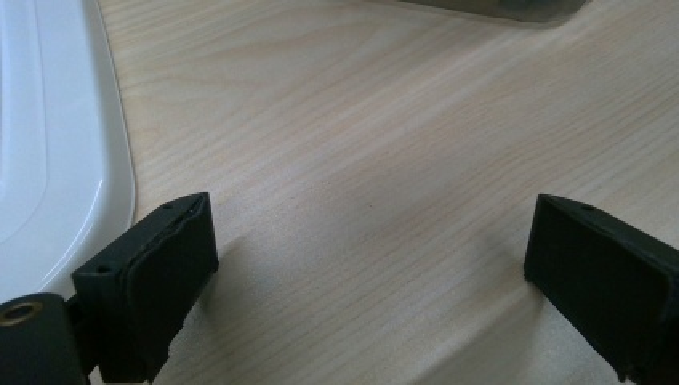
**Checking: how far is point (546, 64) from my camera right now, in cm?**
13.7

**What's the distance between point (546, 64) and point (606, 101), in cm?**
2.5

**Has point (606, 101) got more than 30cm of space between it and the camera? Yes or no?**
no

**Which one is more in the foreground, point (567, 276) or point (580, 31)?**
point (567, 276)

